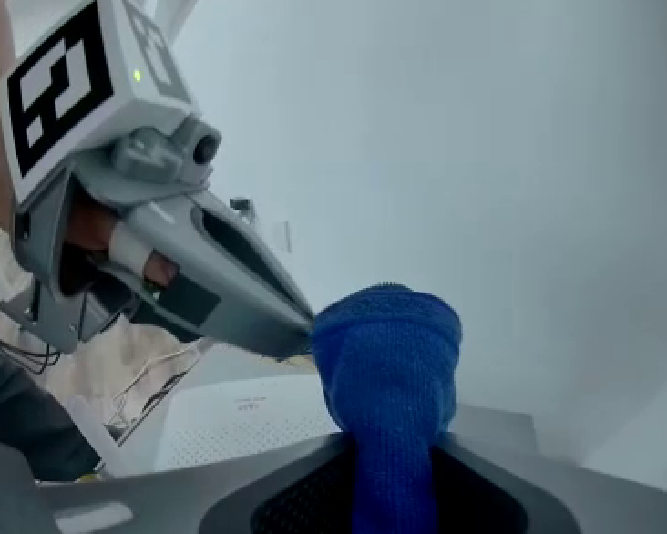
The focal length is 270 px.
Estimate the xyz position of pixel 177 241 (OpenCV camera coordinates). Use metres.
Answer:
(-0.060, -0.011, 0.105)

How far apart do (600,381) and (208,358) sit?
504 mm

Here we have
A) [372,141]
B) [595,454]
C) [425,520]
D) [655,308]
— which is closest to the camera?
[425,520]

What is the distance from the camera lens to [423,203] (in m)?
0.382

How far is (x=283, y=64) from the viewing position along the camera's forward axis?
0.578 metres

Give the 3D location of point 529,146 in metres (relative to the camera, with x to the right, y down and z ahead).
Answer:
(0.202, -0.139, 0.241)

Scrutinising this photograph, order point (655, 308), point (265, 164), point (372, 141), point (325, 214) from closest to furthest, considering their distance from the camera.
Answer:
point (655, 308) < point (372, 141) < point (325, 214) < point (265, 164)

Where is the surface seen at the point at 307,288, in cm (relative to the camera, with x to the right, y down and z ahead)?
(-7.1, 5.7, 74.4)

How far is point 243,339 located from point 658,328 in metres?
0.359

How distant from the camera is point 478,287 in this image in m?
0.338

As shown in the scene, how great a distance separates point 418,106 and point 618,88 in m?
0.246

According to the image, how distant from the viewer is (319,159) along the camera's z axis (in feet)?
1.821

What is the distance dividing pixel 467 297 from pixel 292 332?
0.304 m

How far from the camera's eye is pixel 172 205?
12.2cm

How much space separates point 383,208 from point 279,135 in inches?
14.57

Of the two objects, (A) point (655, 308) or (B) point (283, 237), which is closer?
(A) point (655, 308)

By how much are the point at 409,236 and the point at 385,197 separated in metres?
0.076

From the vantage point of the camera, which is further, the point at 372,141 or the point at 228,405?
the point at 372,141

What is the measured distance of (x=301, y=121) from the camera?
57.3 centimetres

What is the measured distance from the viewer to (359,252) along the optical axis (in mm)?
530

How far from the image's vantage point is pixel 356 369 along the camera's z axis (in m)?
0.100

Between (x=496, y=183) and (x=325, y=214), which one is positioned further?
(x=325, y=214)

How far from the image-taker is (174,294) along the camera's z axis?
0.111 m
